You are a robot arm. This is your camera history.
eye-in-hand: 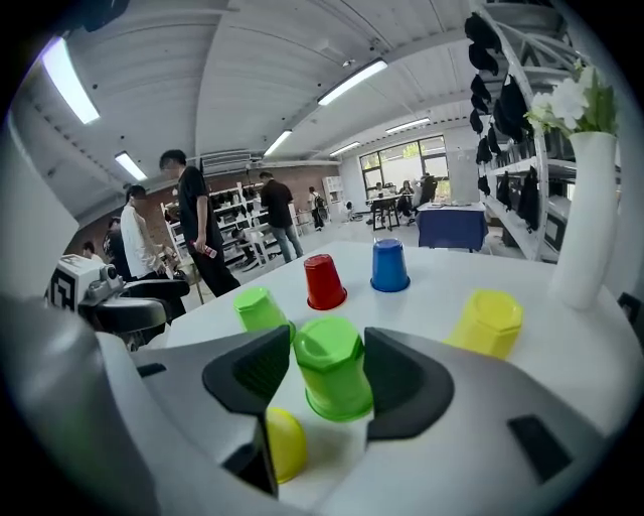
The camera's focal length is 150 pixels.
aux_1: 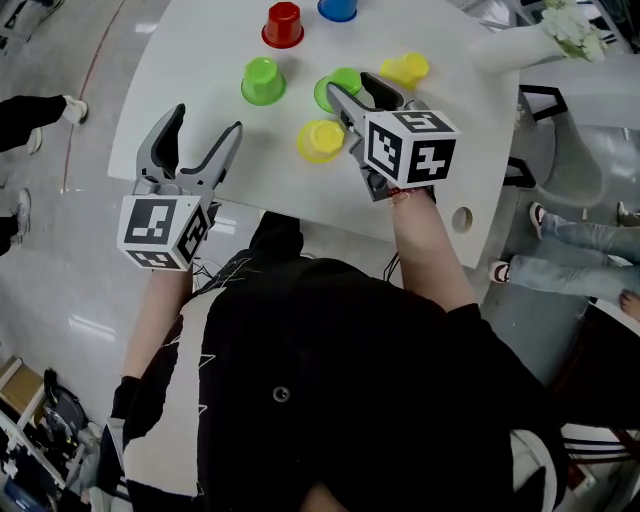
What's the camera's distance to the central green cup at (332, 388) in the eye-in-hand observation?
Estimated at 0.08 metres.

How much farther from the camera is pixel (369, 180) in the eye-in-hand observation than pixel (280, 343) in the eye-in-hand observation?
Looks like 5.29 metres.

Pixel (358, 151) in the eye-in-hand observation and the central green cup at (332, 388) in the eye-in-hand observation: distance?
I get 6.54 metres.

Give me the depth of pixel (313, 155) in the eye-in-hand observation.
Close to 4.87 metres.

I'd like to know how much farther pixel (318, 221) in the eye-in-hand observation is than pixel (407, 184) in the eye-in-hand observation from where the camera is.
Approximately 1.08 metres.

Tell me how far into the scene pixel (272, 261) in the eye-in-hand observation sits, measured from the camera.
It's 3.08 metres away.

